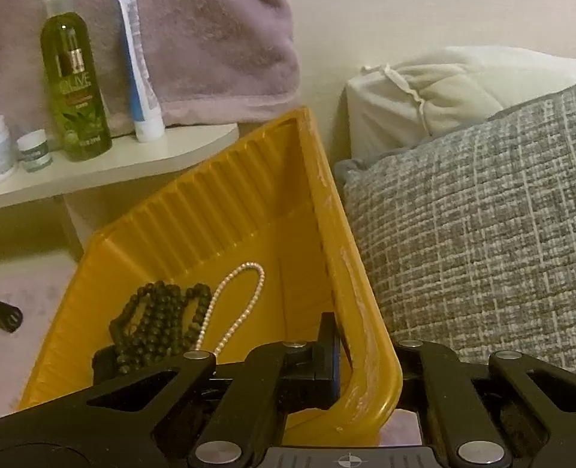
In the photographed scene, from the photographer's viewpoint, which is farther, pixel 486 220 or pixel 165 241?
pixel 165 241

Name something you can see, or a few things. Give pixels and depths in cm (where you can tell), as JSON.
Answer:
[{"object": "dark bead strand", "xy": [159, 323]}, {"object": "white pearl strand", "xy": [237, 305]}, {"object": "orange tray", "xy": [350, 281], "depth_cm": 12.6}]

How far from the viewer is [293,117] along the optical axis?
0.28 metres

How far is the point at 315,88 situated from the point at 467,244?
0.28 m

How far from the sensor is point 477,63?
12.94 inches

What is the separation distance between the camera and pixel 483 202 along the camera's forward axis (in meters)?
0.24

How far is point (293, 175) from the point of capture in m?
0.30

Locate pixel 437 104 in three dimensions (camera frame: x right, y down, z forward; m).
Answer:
(0.122, -0.107, 0.343)

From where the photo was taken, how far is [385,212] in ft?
1.02

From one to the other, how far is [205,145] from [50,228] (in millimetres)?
246

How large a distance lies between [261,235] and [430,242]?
0.392 feet

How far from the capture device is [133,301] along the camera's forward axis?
29.7 centimetres

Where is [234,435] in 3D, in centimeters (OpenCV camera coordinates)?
(-0.9, 3.1, 6.3)

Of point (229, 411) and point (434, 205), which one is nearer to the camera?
point (229, 411)

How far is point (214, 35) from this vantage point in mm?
375

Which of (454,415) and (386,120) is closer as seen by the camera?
(454,415)

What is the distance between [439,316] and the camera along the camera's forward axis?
0.25m

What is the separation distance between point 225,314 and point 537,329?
0.18 meters
